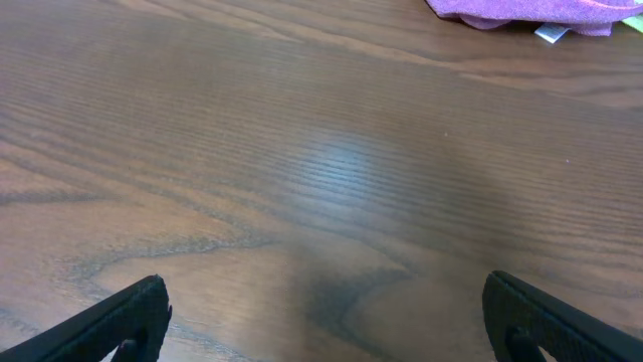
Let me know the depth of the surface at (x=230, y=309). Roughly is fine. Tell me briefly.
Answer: Relative to the camera, the surface at (x=230, y=309) sits at a depth of 18 centimetres.
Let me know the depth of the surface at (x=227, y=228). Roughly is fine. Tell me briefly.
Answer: Relative to the camera, the surface at (x=227, y=228) sits at a depth of 20 centimetres.
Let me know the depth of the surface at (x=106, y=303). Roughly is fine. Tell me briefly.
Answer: Relative to the camera, the surface at (x=106, y=303) sits at a depth of 7 centimetres.
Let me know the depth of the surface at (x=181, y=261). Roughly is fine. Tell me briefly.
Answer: Relative to the camera, the surface at (x=181, y=261) sits at a depth of 19 centimetres.
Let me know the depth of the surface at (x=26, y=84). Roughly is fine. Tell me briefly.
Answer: Relative to the camera, the surface at (x=26, y=84) sits at a depth of 24 centimetres.
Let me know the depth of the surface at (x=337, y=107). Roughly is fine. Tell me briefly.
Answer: Relative to the camera, the surface at (x=337, y=107) sits at a depth of 25 centimetres.
